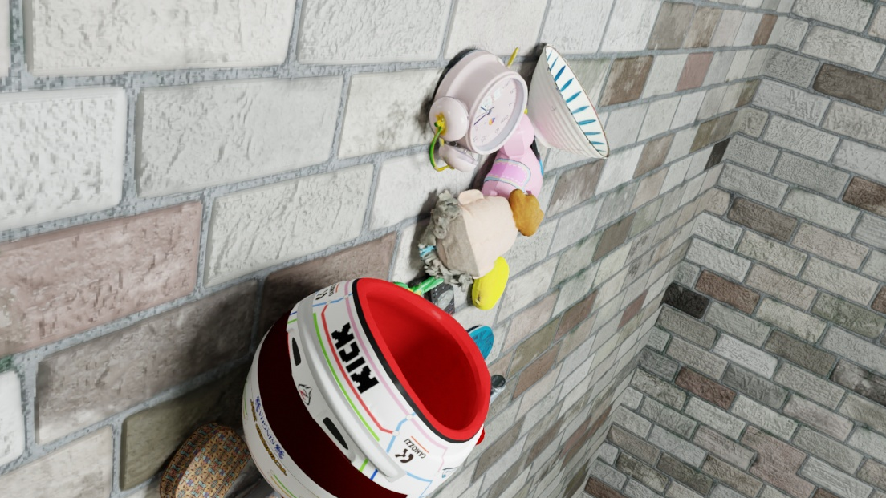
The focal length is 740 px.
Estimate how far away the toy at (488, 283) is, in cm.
119.7
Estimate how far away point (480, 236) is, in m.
0.93
